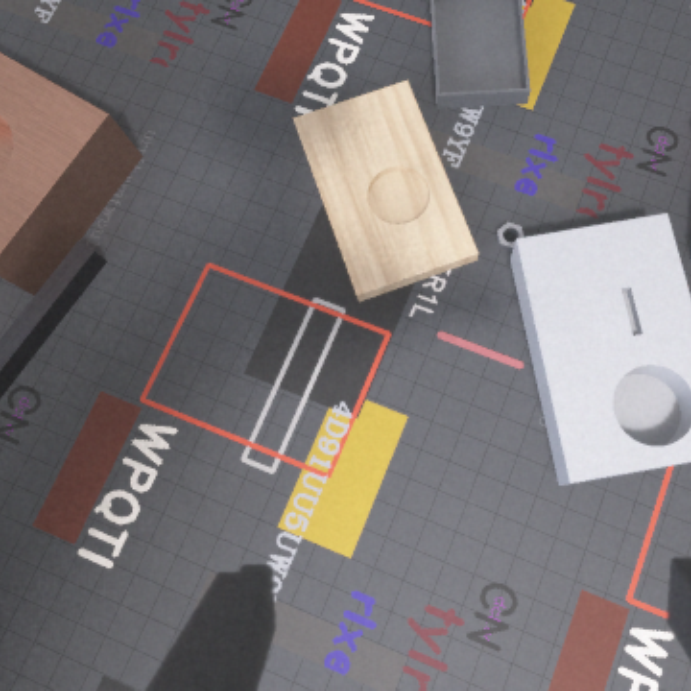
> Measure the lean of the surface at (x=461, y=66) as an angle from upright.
90 degrees
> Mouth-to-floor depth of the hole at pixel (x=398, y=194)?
0.2 inches
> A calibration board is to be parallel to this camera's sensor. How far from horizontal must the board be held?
16 degrees
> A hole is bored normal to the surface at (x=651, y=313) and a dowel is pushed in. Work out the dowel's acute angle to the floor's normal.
0 degrees
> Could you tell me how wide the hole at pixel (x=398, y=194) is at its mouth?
1.3 inches
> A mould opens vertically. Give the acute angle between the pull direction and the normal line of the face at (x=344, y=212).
0 degrees
